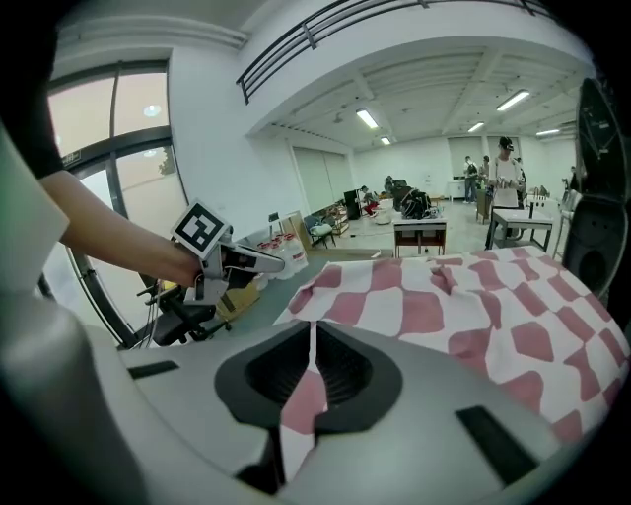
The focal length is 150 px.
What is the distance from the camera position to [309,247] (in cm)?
355.2

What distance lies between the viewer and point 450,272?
8.85 inches

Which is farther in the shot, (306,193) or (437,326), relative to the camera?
(306,193)

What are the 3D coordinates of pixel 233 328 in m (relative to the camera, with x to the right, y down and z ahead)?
(-0.838, 0.816, 1.334)

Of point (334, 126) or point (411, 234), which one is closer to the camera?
point (411, 234)

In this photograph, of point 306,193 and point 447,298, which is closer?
point 447,298

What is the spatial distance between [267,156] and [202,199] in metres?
1.569

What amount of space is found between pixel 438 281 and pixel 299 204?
344.6 cm

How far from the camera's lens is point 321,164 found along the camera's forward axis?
4.378 metres

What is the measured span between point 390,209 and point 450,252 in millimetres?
2275

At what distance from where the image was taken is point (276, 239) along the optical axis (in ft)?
7.245

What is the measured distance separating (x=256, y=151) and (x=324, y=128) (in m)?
2.136

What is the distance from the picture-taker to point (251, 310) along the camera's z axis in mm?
1575

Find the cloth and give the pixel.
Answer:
[307,394]

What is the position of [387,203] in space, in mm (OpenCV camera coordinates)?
(2083, -1318, 3830)

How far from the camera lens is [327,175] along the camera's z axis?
4.669 meters

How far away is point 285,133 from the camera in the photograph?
287.9 cm

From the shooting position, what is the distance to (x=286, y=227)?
2914mm
